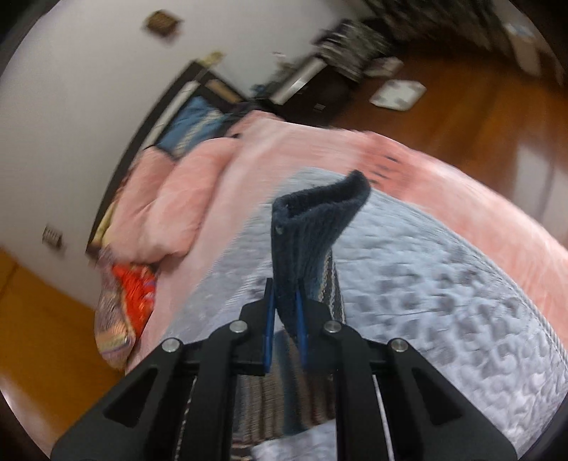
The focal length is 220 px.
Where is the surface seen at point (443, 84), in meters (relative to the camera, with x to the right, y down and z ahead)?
(0.818, -0.769, 0.689)

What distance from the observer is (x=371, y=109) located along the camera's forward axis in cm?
98.3

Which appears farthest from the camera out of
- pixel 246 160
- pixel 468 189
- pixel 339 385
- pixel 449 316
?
pixel 246 160

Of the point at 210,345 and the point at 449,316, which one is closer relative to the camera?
the point at 210,345

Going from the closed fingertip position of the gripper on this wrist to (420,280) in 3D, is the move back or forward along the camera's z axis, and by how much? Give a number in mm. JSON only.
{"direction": "forward", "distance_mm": 62}

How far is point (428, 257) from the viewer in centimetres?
19.5

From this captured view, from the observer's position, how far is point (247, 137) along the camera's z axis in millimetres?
856

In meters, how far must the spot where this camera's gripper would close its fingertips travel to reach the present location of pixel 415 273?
0.154

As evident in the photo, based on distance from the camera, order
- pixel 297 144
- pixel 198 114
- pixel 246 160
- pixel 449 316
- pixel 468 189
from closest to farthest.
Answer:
pixel 449 316 < pixel 468 189 < pixel 297 144 < pixel 246 160 < pixel 198 114

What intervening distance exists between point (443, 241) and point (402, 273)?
59 mm

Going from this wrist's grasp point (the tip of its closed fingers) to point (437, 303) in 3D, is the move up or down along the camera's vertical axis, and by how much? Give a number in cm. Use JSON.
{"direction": "down", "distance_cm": 3.2}

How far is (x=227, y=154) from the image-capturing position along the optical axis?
80.4 cm

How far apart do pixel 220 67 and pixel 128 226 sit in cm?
116.4

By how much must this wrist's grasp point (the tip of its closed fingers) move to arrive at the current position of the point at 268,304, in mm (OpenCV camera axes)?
(-9, -3, -31)

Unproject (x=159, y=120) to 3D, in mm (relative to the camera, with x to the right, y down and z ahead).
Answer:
(-844, -761, 1129)

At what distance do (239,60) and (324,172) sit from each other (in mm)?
1344

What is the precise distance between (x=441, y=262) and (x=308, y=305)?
0.571ft

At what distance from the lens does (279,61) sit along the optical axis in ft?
3.911

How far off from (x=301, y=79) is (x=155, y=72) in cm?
98.4

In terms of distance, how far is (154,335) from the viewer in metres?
0.652

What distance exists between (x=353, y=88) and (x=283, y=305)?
5.185 ft

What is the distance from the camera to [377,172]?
0.308 metres

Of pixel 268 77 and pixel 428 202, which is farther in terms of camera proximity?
pixel 268 77

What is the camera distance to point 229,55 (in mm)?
1068

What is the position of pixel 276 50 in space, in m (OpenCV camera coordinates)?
(-0.063, -1.305, 1.135)

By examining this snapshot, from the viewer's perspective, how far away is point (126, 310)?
73.7 cm

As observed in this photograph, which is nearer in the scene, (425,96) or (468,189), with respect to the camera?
(468,189)
